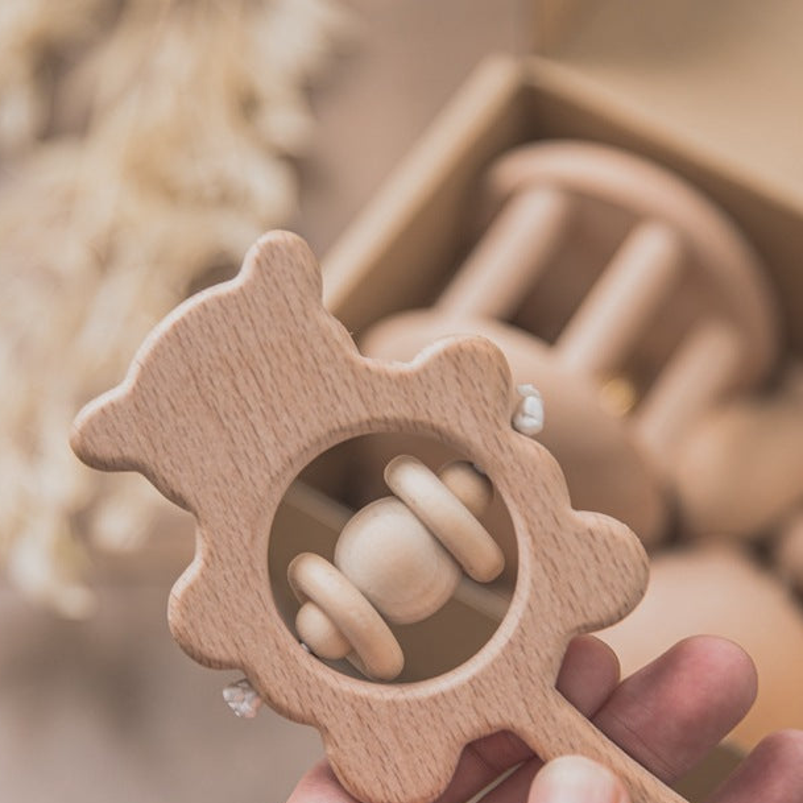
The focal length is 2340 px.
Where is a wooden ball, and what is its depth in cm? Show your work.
Position in the image: (396, 562)
Opposite edges: (354, 516), (439, 607)
Apparent size = √((439 − 354)² + (607 − 516)²) = 125 px
Real size ≈ 2.0 cm
Distance from the camera = focal length × real size / apparent size = 2340 × 2.0 / 125 = 37.4 cm
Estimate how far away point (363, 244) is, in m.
0.498
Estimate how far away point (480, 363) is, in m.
0.368
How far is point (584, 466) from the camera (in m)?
0.467
